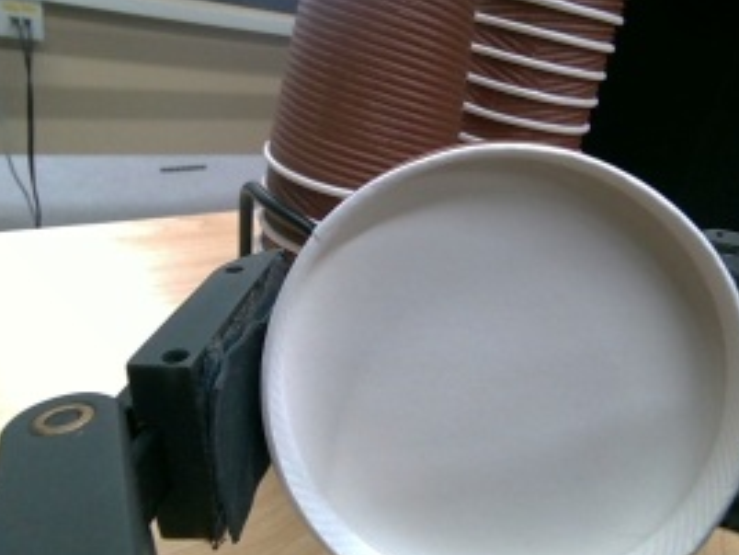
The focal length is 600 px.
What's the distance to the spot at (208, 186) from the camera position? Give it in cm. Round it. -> 248 cm
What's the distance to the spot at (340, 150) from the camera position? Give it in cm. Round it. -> 24 cm
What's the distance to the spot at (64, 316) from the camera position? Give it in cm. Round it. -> 39 cm
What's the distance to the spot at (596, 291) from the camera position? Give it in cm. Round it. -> 8 cm
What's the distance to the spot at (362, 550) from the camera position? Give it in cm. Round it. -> 9 cm
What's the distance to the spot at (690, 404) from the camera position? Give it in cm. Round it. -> 8 cm
